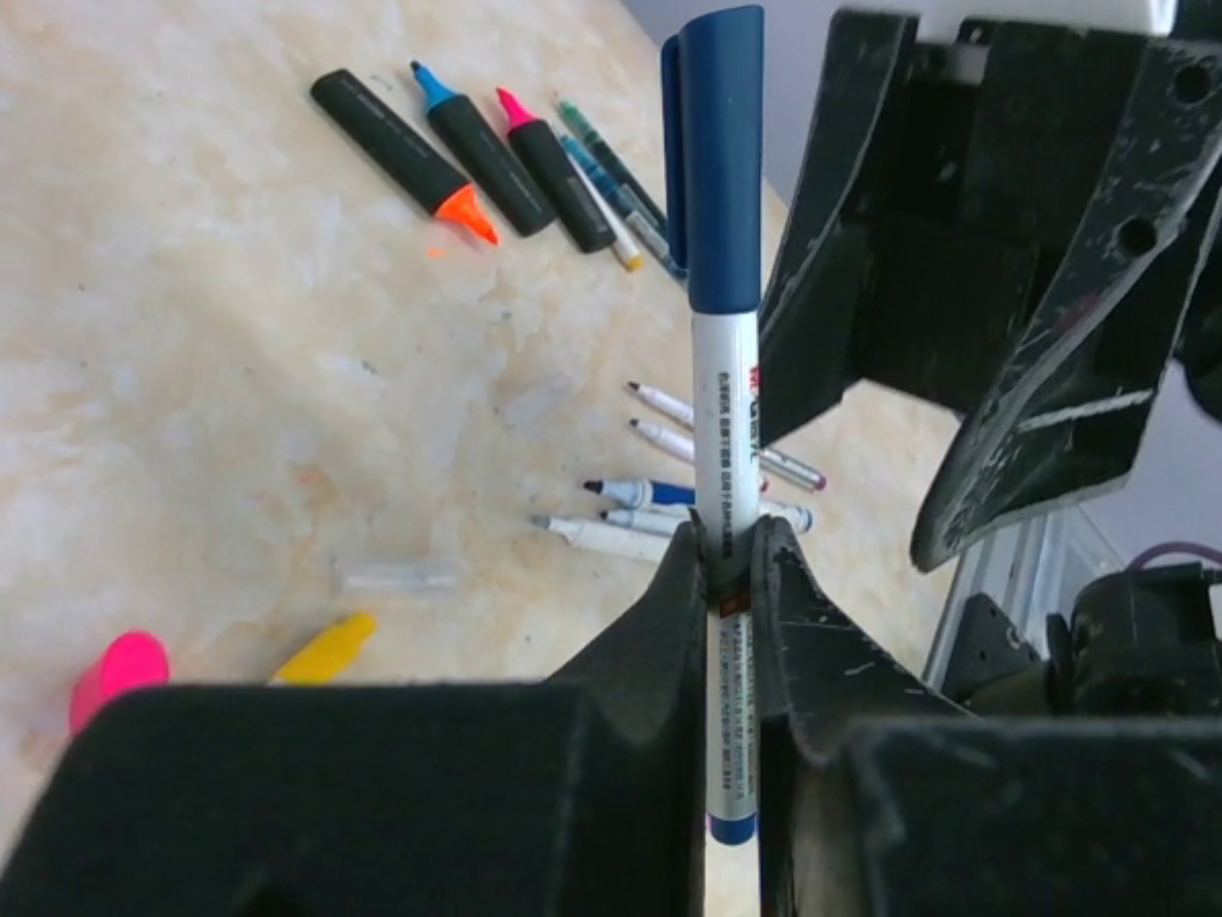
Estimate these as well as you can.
1. How big is the small dark blue pen cap at (714,54) along its longest side?
4.0 centimeters
2. Planning a pinch grasp on the small dark blue pen cap at (714,54): how wide is it?
1.3 centimeters
3. the orange cap at (460,210) or the small dark blue pen cap at (714,54) nearer to camera
the small dark blue pen cap
